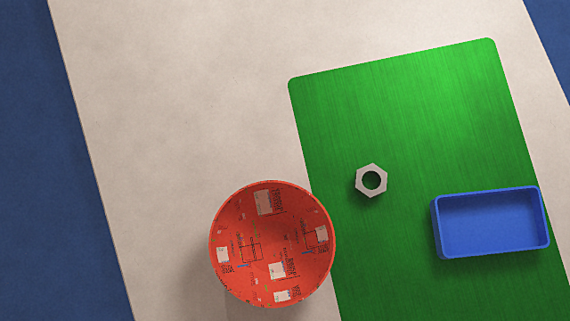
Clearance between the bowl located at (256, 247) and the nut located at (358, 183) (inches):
2.3 inches
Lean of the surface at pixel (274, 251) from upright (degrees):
90 degrees
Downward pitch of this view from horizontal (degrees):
78 degrees
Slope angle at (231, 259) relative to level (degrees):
46 degrees
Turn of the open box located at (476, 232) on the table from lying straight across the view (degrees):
6 degrees
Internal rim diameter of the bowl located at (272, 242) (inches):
5.5 inches
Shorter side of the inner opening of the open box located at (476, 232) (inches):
2.8 inches
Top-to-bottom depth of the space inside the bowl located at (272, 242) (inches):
2.6 inches
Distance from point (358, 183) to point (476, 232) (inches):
6.3 inches
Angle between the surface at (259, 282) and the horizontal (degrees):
40 degrees
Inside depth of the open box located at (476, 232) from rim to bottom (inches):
1.0 inches
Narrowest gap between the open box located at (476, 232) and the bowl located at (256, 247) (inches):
5.2 inches
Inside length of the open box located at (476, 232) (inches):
4.9 inches
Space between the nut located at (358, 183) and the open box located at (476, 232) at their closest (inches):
2.3 inches
